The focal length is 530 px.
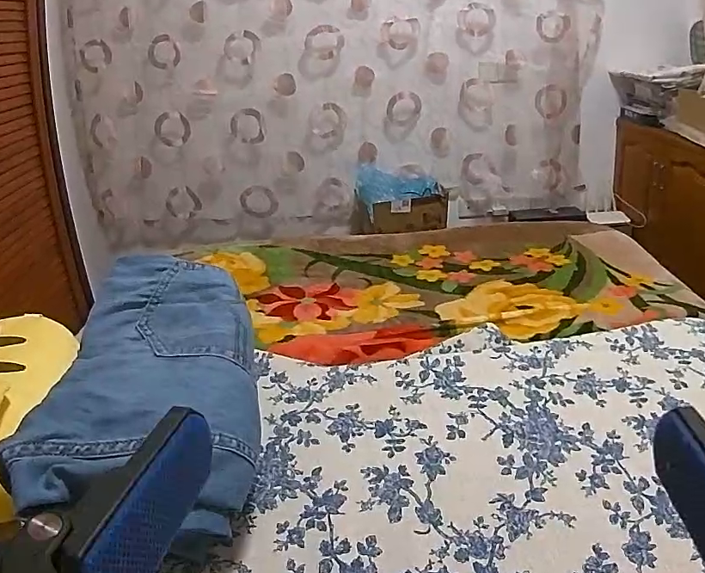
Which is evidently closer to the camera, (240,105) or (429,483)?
(429,483)

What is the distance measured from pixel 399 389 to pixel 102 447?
0.966 ft

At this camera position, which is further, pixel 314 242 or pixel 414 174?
pixel 414 174

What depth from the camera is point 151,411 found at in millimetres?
343

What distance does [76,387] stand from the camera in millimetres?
361

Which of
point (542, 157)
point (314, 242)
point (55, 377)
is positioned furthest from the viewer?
point (542, 157)

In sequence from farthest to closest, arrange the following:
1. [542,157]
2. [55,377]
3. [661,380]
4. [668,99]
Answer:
[542,157] → [668,99] → [55,377] → [661,380]

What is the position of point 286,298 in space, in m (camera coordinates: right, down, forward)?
(-0.157, 0.028, 1.257)

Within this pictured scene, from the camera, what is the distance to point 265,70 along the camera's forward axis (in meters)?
2.045

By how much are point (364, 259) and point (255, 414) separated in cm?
107.4

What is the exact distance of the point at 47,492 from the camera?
0.904 ft

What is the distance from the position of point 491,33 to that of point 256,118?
1048 mm

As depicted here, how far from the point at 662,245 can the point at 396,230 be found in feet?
3.656

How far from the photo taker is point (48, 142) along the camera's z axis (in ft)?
3.811

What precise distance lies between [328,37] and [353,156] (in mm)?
514

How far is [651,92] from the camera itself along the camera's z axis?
191.7 cm

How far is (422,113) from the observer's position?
84.03 inches

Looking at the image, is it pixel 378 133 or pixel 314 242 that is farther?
pixel 378 133

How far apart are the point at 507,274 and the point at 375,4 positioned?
4.360ft

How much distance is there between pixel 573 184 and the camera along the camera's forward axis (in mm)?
2255

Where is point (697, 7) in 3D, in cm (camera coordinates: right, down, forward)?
(163.2, -136.9, 191.4)

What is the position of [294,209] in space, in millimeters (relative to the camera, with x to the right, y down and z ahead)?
(-254, -329, 2273)

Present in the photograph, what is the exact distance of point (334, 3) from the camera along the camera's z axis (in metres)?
1.942
